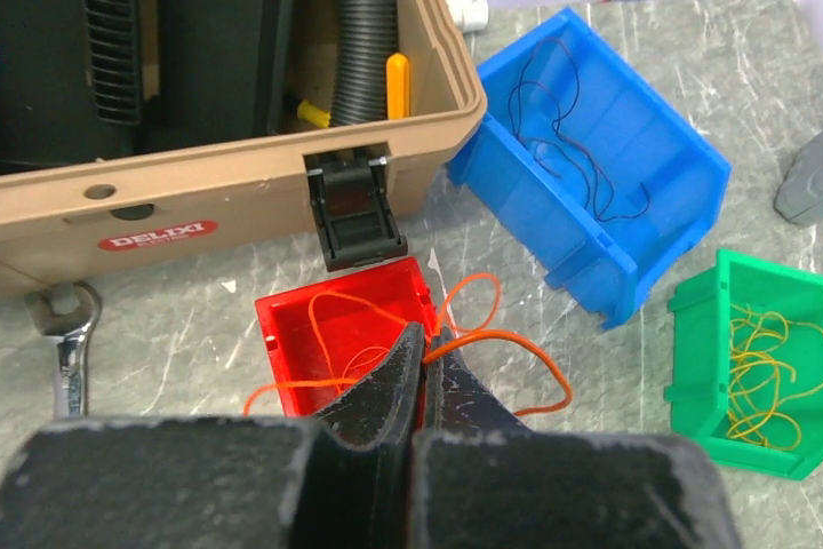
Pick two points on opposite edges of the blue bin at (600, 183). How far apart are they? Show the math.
Actual size ≈ 17.4 cm
Edge pixels: (513, 234), (654, 90)
Size in pixels = √((654 - 513)² + (234 - 90)²) = 202 px
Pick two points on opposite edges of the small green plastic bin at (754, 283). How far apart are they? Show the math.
Actual size ≈ 18.3 cm
Edge pixels: (754, 470), (762, 260)
Size in pixels = √((762 - 754)² + (470 - 260)²) = 210 px
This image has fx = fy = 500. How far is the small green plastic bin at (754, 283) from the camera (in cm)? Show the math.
Distance = focal length · actual size / size in pixels = 500 · 18.3 / 210 = 43.6 cm
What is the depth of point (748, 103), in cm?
60.5
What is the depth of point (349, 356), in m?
0.418
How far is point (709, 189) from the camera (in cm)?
44.0
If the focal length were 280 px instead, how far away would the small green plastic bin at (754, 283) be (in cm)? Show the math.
Distance = focal length · actual size / size in pixels = 280 · 18.3 / 210 = 24.4 cm
